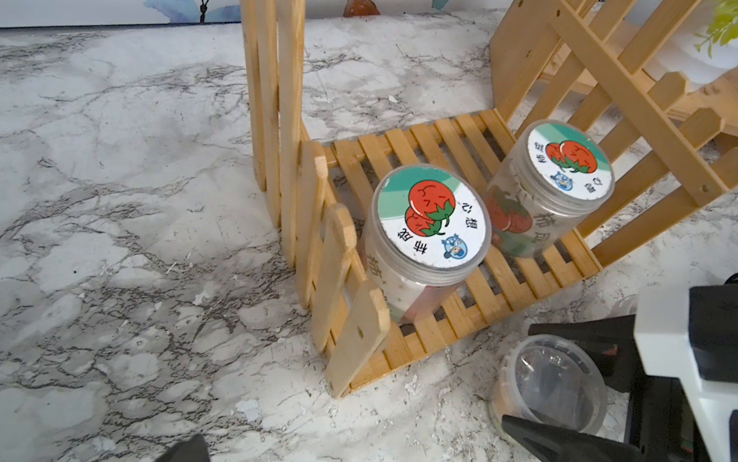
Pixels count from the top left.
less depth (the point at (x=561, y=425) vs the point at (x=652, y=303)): The point at (x=652, y=303)
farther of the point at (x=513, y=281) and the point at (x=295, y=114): The point at (x=513, y=281)
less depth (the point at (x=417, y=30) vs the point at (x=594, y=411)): The point at (x=594, y=411)
